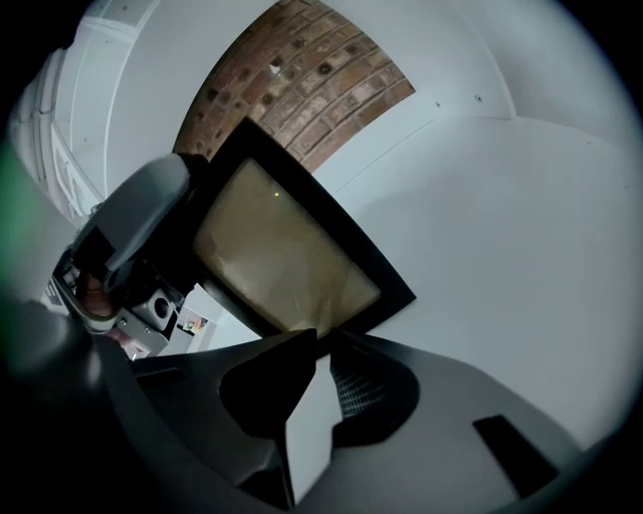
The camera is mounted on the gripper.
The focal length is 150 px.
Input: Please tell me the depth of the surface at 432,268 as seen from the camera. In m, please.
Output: In this image, the depth of the surface at 432,268 is roughly 0.117 metres.
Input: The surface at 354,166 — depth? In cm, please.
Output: The z-distance from the camera to the surface at 354,166 is 34.4 centimetres.
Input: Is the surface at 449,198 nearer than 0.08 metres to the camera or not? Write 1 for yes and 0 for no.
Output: 0
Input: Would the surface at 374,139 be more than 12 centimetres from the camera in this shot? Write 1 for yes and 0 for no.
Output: 1
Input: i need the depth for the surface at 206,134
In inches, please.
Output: The surface at 206,134 sits 13.7 inches from the camera.
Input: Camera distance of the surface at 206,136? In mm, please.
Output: The camera is separated from the surface at 206,136 by 353 millimetres.
